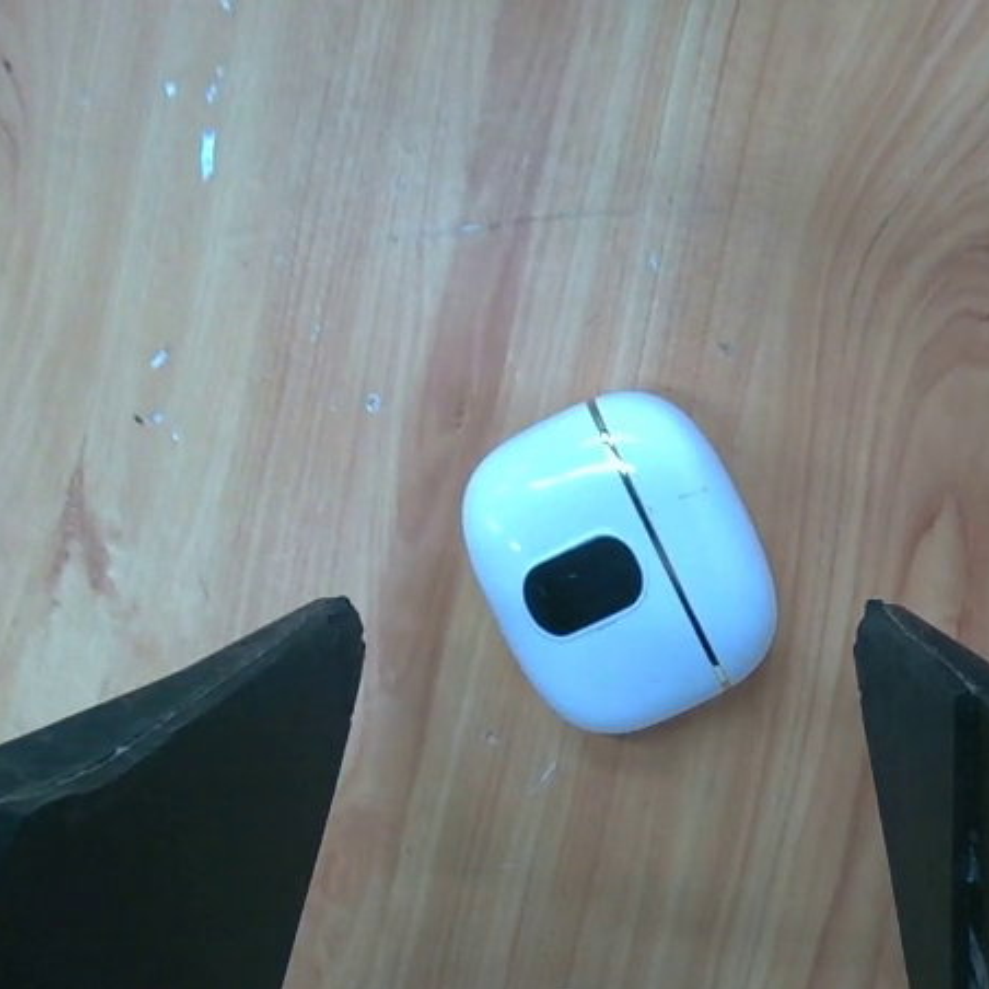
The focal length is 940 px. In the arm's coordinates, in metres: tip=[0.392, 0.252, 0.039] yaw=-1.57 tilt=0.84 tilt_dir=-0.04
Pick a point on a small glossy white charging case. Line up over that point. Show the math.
Small glossy white charging case: at (607, 526)
Where the gripper would land: (596, 633)
Gap right in the picture ≈ 0.002 m
Gap up in the picture ≈ 0.017 m
Picture right, in the arm's axes = (cos(yaw), sin(yaw)) = (cos(-1.57), sin(-1.57)) = (0.001, -1.000)
Picture up, in the arm's axes = (-sin(yaw), cos(yaw)) = (1.000, 0.001)
Move = gap right * picture right + gap up * picture up = 0.002 * (0.001, -1.000) + 0.017 * (1.000, 0.001) = (0.017, -0.002) m
New position = tip + move = (0.392, 0.252) + (0.017, -0.002) = (0.409, 0.250) m
Length of the move = sqrt(0.017^2 + (-0.002)^2) = 0.017 m
Lined up already (within 0.02 m)? 0.017 < 0.02, so yes
